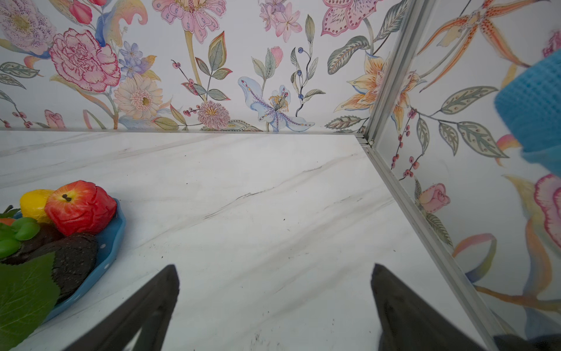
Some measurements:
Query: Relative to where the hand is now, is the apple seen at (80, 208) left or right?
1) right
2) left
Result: 2) left
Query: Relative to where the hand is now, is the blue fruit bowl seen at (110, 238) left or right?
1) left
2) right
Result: 1) left
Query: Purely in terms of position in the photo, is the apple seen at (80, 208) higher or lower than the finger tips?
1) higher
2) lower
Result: 1) higher
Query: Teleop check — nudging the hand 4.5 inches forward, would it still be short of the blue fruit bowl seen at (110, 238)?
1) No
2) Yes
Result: 2) Yes
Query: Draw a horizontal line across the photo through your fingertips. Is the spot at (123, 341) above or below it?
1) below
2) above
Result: 1) below
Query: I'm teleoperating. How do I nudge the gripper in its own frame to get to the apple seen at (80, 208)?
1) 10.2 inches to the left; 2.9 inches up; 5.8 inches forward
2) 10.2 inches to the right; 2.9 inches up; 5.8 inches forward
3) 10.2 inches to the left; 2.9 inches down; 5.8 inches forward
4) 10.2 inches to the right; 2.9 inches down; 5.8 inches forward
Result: 3) 10.2 inches to the left; 2.9 inches down; 5.8 inches forward
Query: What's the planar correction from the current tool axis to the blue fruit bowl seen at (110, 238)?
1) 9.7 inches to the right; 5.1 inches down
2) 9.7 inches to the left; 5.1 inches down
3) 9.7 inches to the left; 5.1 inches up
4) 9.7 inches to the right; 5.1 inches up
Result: 2) 9.7 inches to the left; 5.1 inches down
